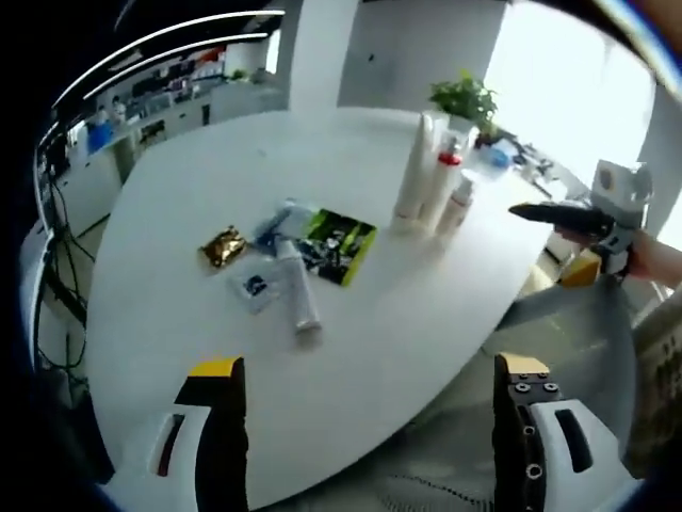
Prompt: I need to know if the red collar at 449,159 is closer than 54 cm to the camera. Yes or no?
Response: yes

Prompt: Identify whichever of the silver bottle at 298,296 and point 350,437 lies farther from the camera.
Response: The silver bottle at 298,296 is deeper.

Prompt: Depth of the green sachet at 339,243 from the viewer?
Response: 29.9 cm.

